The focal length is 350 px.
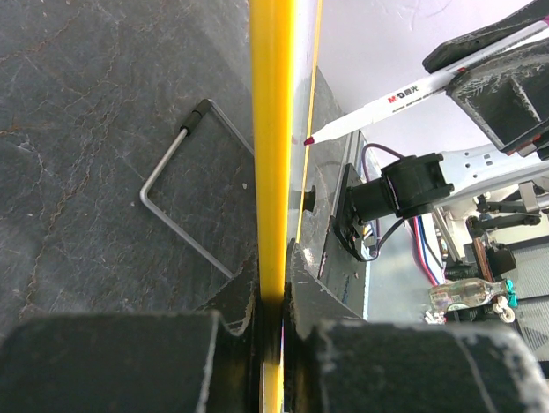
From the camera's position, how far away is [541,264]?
3.15 metres

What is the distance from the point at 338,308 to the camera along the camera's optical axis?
84mm

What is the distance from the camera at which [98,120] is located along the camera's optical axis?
0.760ft

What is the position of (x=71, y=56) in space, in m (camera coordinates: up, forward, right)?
(0.100, 0.230, -0.135)

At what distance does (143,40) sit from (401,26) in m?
0.57

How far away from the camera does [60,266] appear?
184 millimetres

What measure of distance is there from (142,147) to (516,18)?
0.782 ft

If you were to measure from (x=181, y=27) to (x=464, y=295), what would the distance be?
814mm

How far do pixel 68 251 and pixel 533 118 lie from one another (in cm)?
26.8

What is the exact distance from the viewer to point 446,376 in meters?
0.03

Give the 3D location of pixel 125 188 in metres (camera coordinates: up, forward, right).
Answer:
(0.012, 0.233, -0.100)

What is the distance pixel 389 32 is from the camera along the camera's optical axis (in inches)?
26.85

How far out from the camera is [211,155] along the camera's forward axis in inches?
12.60

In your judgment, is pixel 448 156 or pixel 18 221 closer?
pixel 18 221

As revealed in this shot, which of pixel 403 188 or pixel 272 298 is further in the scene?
pixel 403 188

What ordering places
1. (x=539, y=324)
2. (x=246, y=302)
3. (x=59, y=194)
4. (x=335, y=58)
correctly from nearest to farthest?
(x=246, y=302), (x=59, y=194), (x=335, y=58), (x=539, y=324)

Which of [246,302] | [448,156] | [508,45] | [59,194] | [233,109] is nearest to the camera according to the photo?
[246,302]

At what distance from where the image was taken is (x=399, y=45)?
27.27 inches

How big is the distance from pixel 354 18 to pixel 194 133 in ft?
1.75

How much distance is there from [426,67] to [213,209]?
19.8 centimetres

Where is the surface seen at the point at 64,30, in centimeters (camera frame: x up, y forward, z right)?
(11.9, 23.2, -14.1)

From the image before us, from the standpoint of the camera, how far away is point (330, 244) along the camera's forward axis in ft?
1.56
